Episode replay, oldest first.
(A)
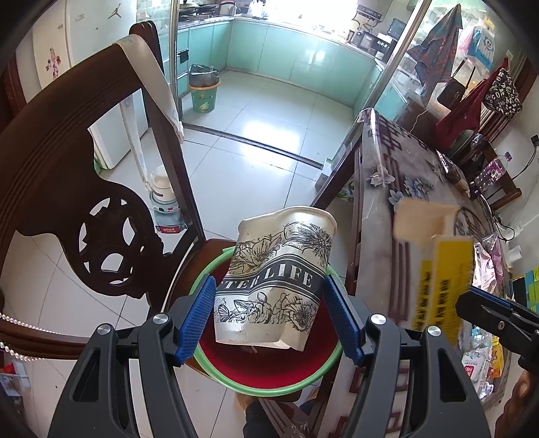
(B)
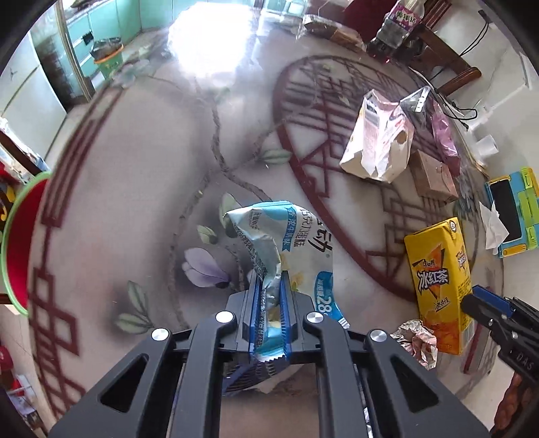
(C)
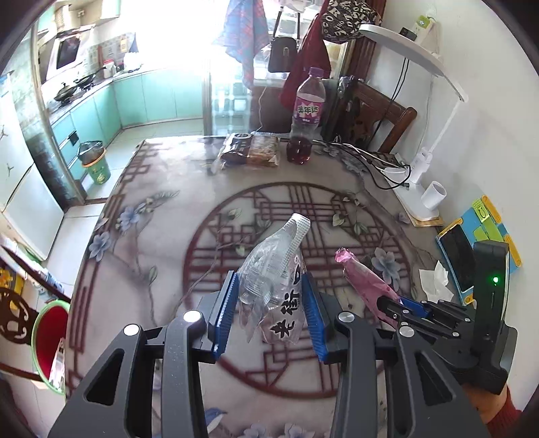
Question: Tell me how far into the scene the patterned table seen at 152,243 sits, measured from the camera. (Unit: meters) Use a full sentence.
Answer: The estimated depth of the patterned table seen at 152,243 from the camera is 0.33 m.

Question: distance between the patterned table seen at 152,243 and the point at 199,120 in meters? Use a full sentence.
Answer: Between the patterned table seen at 152,243 and the point at 199,120, the distance is 2.36 m.

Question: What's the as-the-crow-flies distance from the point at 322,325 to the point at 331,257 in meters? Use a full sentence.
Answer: The distance from the point at 322,325 to the point at 331,257 is 0.29 m.

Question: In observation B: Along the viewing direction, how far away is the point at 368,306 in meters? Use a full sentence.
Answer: The estimated depth of the point at 368,306 from the camera is 0.15 m.

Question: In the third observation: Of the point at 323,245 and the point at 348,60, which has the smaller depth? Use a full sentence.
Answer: Measured from the camera, the closer of the point at 323,245 and the point at 348,60 is the point at 323,245.

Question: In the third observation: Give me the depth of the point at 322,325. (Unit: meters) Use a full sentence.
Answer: Relative to the camera, the point at 322,325 sits at a depth of 0.07 m.

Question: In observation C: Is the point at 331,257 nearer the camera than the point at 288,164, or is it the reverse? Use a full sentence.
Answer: Of the point at 288,164 and the point at 331,257, the one nearer the lens is the point at 331,257.

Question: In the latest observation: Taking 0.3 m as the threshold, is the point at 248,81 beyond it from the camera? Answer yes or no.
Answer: Yes.

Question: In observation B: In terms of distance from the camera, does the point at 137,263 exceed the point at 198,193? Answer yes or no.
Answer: No.

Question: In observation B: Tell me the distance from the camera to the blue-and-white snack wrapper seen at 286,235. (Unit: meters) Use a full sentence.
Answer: Looking through the camera, the blue-and-white snack wrapper seen at 286,235 is about 0.12 m away.

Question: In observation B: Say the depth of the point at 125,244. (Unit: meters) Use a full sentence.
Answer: In camera coordinates, the point at 125,244 has a depth of 0.13 m.

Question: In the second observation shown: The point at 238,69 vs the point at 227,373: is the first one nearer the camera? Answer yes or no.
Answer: No.

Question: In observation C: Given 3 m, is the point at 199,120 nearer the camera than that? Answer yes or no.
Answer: Yes.

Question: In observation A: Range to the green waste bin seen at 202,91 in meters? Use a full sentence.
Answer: The green waste bin seen at 202,91 is at a depth of 1.29 m.

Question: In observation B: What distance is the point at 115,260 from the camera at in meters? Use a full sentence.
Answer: Looking through the camera, the point at 115,260 is about 0.12 m away.

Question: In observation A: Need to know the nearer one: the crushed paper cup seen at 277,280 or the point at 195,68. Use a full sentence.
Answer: In the depth comparison of the crushed paper cup seen at 277,280 and the point at 195,68, the closer one is the crushed paper cup seen at 277,280.

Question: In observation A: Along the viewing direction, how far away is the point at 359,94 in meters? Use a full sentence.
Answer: The point at 359,94 is at a depth of 1.94 m.

